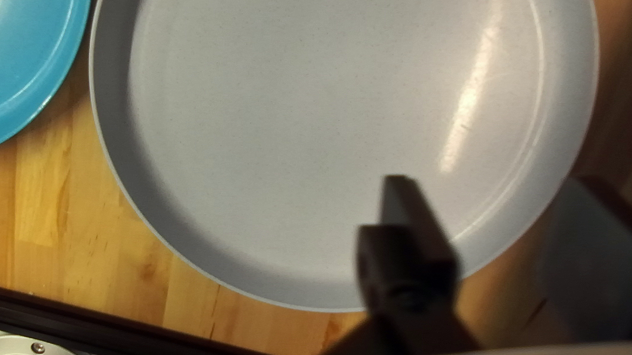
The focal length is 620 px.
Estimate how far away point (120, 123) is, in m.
0.347
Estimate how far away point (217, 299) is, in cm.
40.3
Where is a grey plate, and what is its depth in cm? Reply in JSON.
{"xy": [332, 52], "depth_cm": 32.4}
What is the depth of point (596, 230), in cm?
13.2
